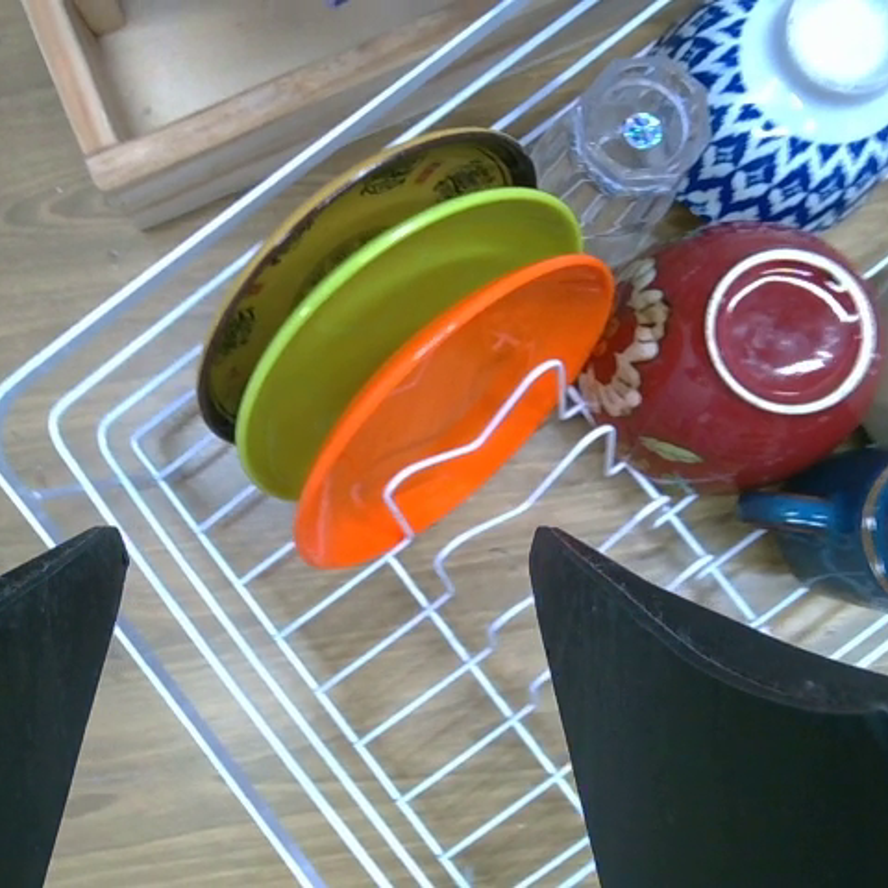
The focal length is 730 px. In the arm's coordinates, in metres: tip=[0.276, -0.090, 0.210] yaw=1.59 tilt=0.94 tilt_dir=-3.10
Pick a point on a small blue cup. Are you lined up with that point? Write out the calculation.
Small blue cup: at (855, 522)
Spot straight below the gripper: (349, 523)
Offset right in the picture: about 0.180 m
Offset up in the picture: about 0.000 m
Picture right, in the arm's axes = (cos(yaw), sin(yaw)) = (cos(1.59), sin(1.59)) = (-0.019, 1.000)
Picture up, in the arm's axes = (-sin(yaw), cos(yaw)) = (-1.000, -0.019)
Move = offset right * picture right + offset up * picture up = 0.180 * (-0.019, 1.000) + 0.000 * (-1.000, -0.019) = (-0.003, 0.180) m
Target = tip + move = (0.276, -0.090) + (-0.003, 0.180) = (0.273, 0.090) m
Length of the move = sqrt((-0.003)^2 + 0.180^2) = 0.180 m
Lined up (within 0.02 m)? 0.180 >= 0.02, so no
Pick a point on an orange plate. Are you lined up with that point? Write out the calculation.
Orange plate: at (439, 389)
Spot straight below the gripper: (349, 523)
Offset right in the picture: about 0.031 m
Offset up in the picture: about 0.045 m
Picture right, in the arm's axes = (cos(yaw), sin(yaw)) = (cos(1.59), sin(1.59)) = (-0.019, 1.000)
Picture up, in the arm's axes = (-sin(yaw), cos(yaw)) = (-1.000, -0.019)
Move = offset right * picture right + offset up * picture up = 0.031 * (-0.019, 1.000) + 0.045 * (-1.000, -0.019) = (-0.046, 0.030) m
Target = tip + move = (0.276, -0.090) + (-0.046, 0.030) = (0.230, -0.060) m
Length of the move = sqrt((-0.046)^2 + 0.030^2) = 0.055 m
Lined up (within 0.02 m)? 0.055 >= 0.02, so no
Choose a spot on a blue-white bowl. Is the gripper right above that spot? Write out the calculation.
Blue-white bowl: at (818, 84)
Spot straight below the gripper: (349, 523)
Offset right in the picture: about 0.176 m
Offset up in the picture: about 0.163 m
Picture right, in the arm's axes = (cos(yaw), sin(yaw)) = (cos(1.59), sin(1.59)) = (-0.019, 1.000)
Picture up, in the arm's axes = (-sin(yaw), cos(yaw)) = (-1.000, -0.019)
Move = offset right * picture right + offset up * picture up = 0.176 * (-0.019, 1.000) + 0.163 * (-1.000, -0.019) = (-0.166, 0.173) m
Target = tip + move = (0.276, -0.090) + (-0.166, 0.173) = (0.110, 0.083) m
Length of the move = sqrt((-0.166)^2 + 0.173^2) = 0.240 m
Lined up (within 0.02 m)? 0.240 >= 0.02, so no
